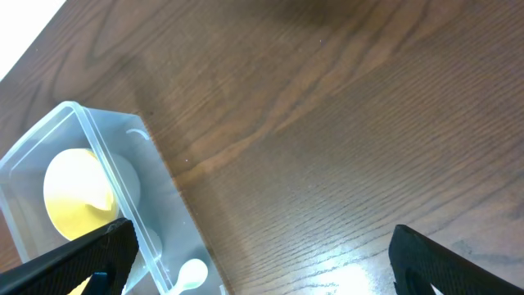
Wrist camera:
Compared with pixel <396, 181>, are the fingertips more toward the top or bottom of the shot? bottom
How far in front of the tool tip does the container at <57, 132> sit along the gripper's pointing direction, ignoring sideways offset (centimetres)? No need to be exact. 21 centimetres
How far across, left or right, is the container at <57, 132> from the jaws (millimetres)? 239 millimetres to the left
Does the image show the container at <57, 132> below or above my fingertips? above
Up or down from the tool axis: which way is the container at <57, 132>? down
